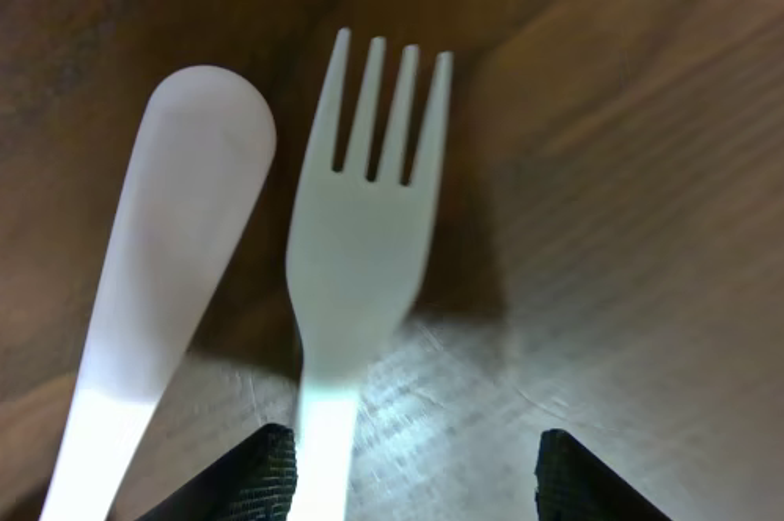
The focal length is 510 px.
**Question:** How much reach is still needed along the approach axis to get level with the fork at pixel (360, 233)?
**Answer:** 2 cm

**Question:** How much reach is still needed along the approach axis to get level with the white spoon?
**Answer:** 2 cm

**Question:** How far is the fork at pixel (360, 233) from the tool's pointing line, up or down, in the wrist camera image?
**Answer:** 4 cm up

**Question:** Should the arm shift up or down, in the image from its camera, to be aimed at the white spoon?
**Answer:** up

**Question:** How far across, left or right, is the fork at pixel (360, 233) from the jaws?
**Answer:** 1 cm left

